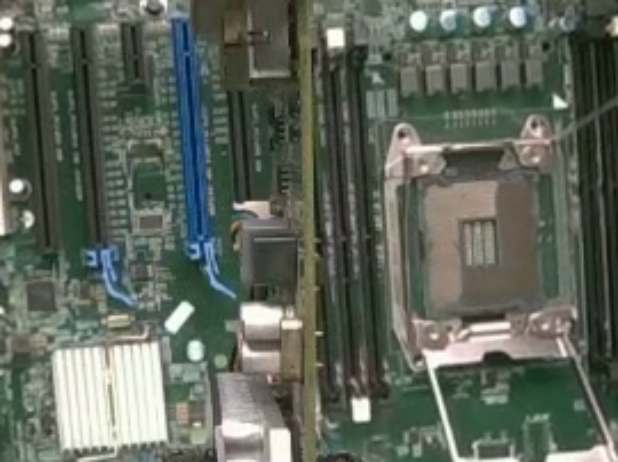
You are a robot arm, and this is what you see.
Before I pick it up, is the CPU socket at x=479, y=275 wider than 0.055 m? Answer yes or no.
yes
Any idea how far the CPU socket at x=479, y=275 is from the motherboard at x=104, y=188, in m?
0.159 m
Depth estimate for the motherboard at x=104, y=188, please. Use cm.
36.7 cm
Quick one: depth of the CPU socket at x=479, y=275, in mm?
373 mm
